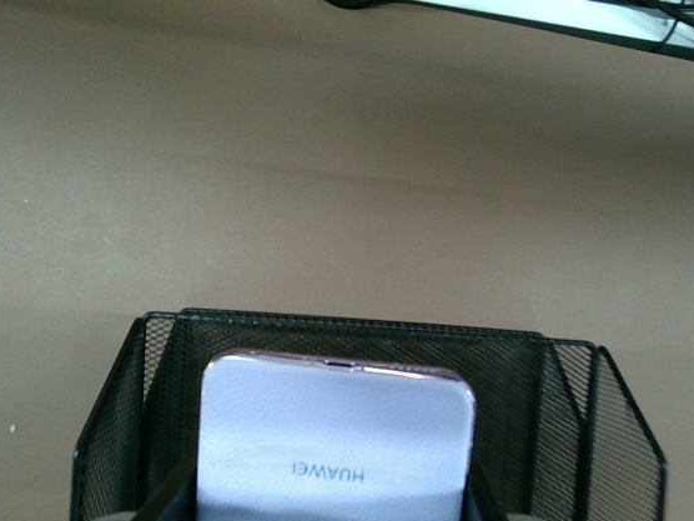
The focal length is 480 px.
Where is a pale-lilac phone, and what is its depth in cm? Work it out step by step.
Position in the image: (333, 481)
Endpoints: (197, 474), (464, 487)
Apparent size = sqrt((464 - 197)**2 + (487 - 474)**2) = 267 px
True size ~ 7.3 cm
Depth = focal length * true size / apparent size = 480 * 7.3 / 267 = 13.1 cm
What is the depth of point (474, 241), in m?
0.328
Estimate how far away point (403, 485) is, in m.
0.130
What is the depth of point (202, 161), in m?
0.304
